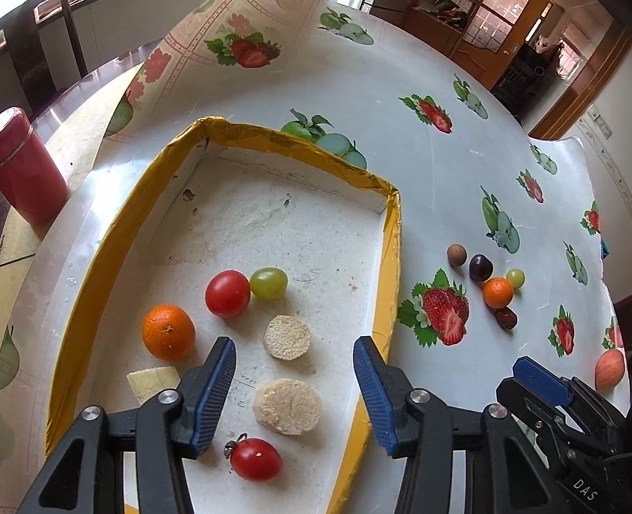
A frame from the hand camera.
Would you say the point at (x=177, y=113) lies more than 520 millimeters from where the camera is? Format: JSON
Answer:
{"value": false}
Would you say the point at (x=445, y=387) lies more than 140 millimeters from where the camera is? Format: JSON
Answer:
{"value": true}
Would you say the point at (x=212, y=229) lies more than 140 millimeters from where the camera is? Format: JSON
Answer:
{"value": true}
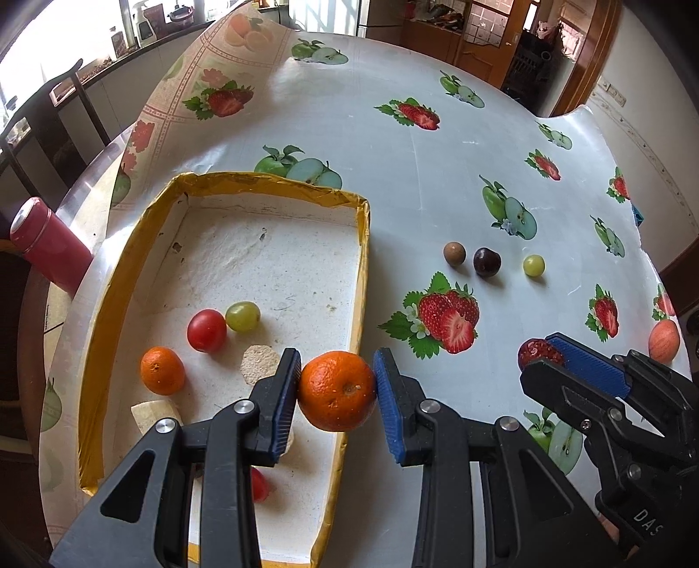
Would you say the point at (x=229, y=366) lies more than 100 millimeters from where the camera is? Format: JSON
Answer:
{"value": true}
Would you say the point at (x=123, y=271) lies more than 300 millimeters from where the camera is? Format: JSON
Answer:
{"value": false}
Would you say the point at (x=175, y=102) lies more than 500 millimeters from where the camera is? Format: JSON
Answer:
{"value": false}
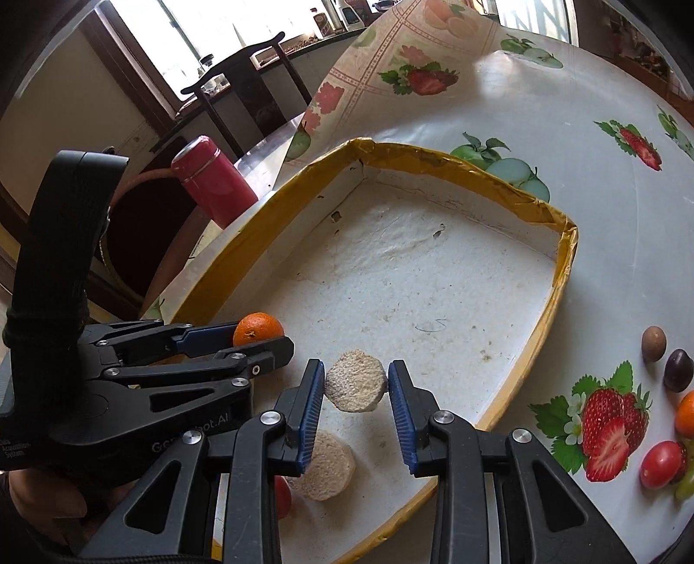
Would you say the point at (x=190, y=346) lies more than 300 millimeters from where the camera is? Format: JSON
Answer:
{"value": false}
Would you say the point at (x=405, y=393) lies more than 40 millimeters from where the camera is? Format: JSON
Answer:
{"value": true}
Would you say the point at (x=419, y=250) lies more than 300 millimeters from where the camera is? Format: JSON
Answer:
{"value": false}
